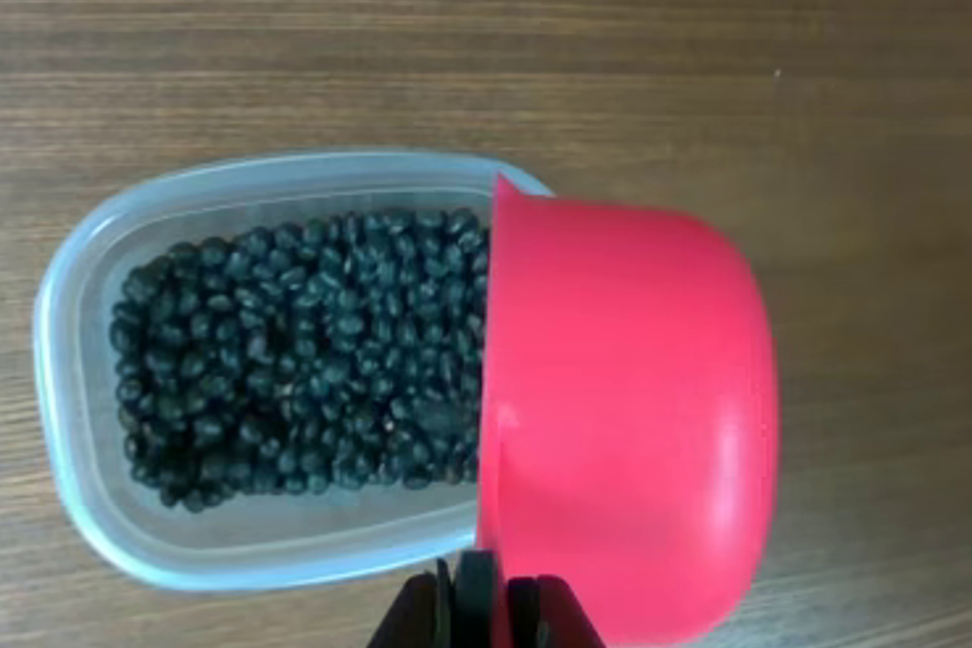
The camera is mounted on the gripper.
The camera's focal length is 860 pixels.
What's the distance from my viewpoint to the pink scoop located at column 630, row 412? ~13.3 cm
What's the distance from my viewpoint to the bowl located at column 272, row 541? ~25.7 cm
how far left or right do the fingers have to go to be in line with the bowl located at column 272, row 541 6.6 cm left
Relative to the gripper, how far over to the left or right is the pink scoop located at column 630, row 412? 2.2 cm right
